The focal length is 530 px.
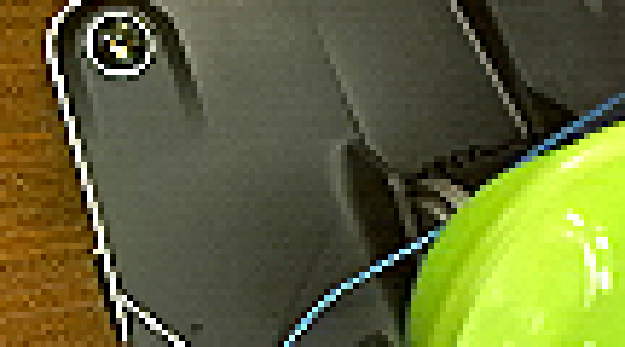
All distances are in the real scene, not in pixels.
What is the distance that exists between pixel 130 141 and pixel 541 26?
43.1 cm

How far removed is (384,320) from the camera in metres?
0.43

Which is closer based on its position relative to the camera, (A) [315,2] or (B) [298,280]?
(B) [298,280]

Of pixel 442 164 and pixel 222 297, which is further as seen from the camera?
pixel 442 164

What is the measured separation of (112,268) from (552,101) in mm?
441

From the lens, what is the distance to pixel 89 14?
413 mm

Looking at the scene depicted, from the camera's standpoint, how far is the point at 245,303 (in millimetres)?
414

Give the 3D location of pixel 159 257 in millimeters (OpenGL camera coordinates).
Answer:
(-117, -64, -408)

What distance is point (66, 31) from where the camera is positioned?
1.339 ft

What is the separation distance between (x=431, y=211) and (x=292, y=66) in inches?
6.91

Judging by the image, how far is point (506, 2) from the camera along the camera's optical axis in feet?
1.77

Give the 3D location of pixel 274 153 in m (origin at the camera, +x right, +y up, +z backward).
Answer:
(-0.032, 0.018, -0.444)

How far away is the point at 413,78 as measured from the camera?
0.53 m

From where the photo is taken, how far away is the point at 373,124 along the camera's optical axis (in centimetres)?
50.5

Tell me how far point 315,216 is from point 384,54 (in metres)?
0.20

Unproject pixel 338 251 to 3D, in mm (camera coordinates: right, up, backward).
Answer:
(21, -63, -435)

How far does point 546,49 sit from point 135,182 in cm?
42.9

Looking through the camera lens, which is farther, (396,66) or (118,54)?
(396,66)

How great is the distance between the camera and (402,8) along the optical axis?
0.55m

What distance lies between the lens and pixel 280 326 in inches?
16.39

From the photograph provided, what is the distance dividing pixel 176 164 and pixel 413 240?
200mm
